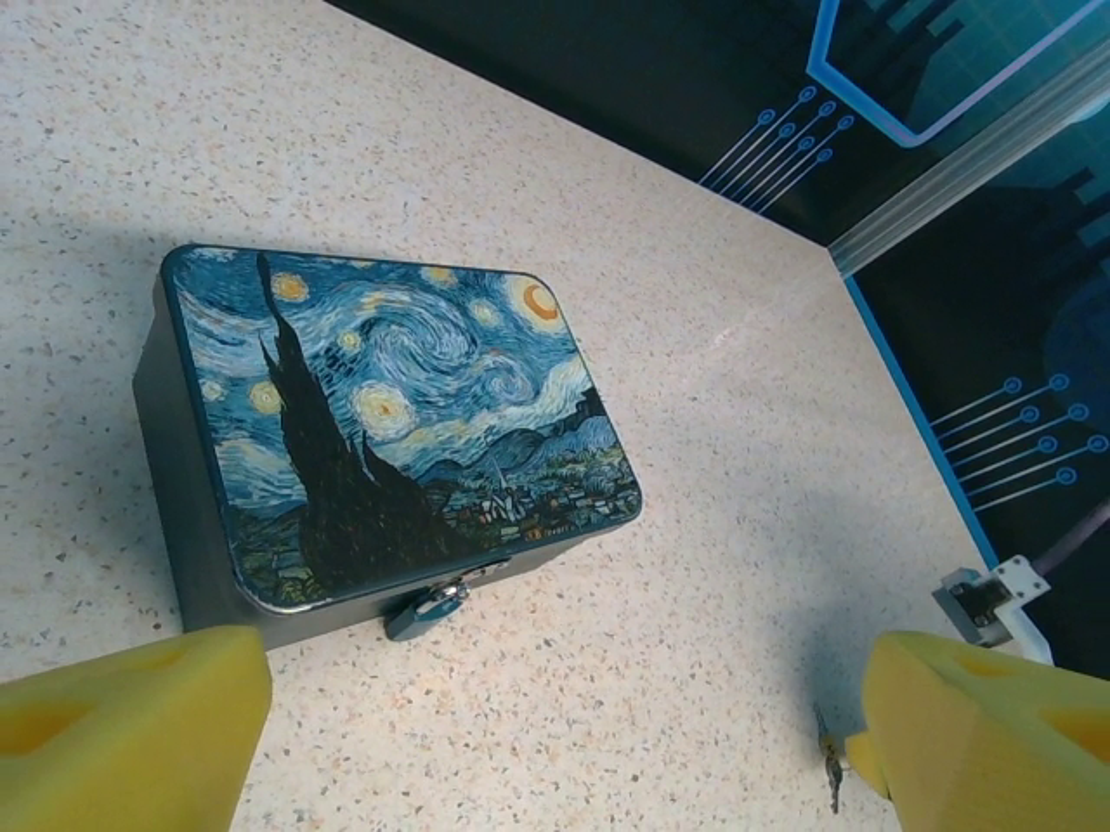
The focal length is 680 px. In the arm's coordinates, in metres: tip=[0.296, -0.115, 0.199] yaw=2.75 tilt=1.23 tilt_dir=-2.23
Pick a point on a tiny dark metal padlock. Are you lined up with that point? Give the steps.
Tiny dark metal padlock: at (429, 607)
Spot straight below the gripper: (209, 812)
Gap right in the picture ≈ 0.052 m
Gap up in the picture ≈ 0.071 m
Picture right, in the arm's axes = (cos(yaw), sin(yaw)) = (cos(2.75), sin(2.75)) = (-0.924, 0.382)
Picture up, in the arm's axes = (-sin(yaw), cos(yaw)) = (-0.382, -0.924)
Move = gap right × picture right + gap up × picture up = 0.052 × (-0.924, 0.382) + 0.071 × (-0.382, -0.924) = (-0.075, -0.046) m
New position = tip + move = (0.296, -0.115) + (-0.075, -0.046) = (0.221, -0.161) m
Length of the move = √((-0.075)² + (-0.046)²) = 0.088 m
Lined up (within 0.02 m)? 0.088 ≥ 0.02, so no
